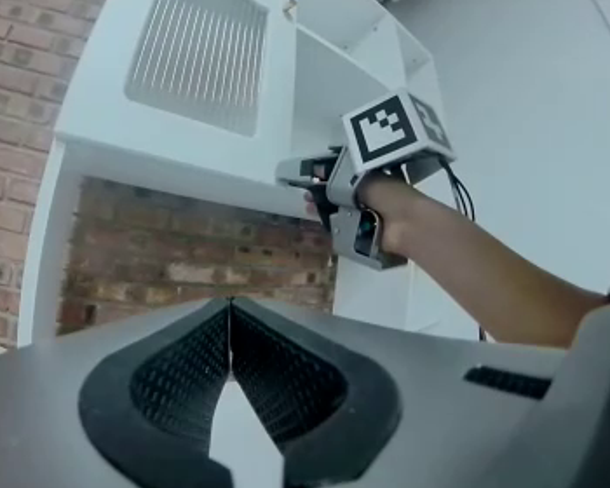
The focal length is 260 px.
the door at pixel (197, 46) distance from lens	25.9 cm
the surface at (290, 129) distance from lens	35.5 cm
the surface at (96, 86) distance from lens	18.0 cm
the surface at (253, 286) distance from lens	72.9 cm
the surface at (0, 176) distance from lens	28.4 cm
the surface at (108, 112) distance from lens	19.4 cm
